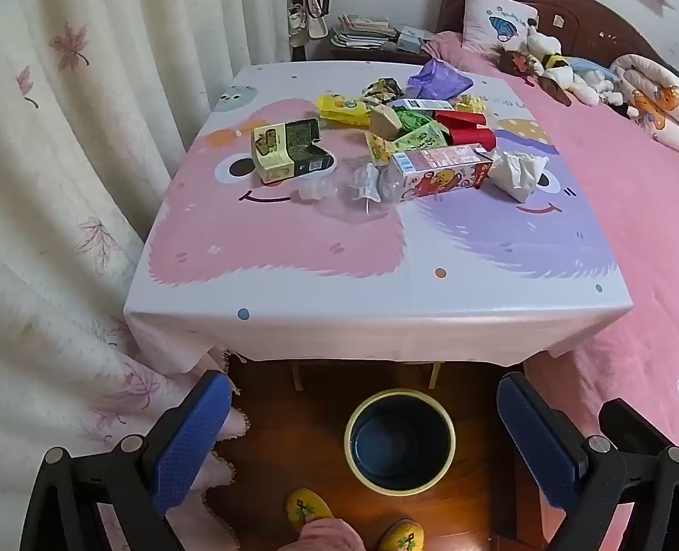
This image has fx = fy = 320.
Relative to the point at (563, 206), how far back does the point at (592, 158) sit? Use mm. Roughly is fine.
300
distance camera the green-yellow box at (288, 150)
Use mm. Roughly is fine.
408
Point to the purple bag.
(435, 79)
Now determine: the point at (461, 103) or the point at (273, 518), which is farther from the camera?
point at (273, 518)
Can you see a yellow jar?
No
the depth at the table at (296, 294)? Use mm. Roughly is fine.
319
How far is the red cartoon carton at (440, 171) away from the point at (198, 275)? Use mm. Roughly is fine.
312
